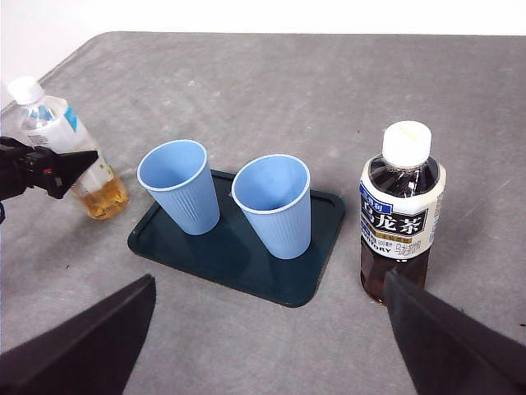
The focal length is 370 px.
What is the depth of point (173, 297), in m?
0.44
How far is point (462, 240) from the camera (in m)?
0.42
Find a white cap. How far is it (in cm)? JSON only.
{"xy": [408, 137], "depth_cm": 24.9}
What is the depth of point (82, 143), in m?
0.46
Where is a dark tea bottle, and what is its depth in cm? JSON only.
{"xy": [403, 181], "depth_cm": 26.2}
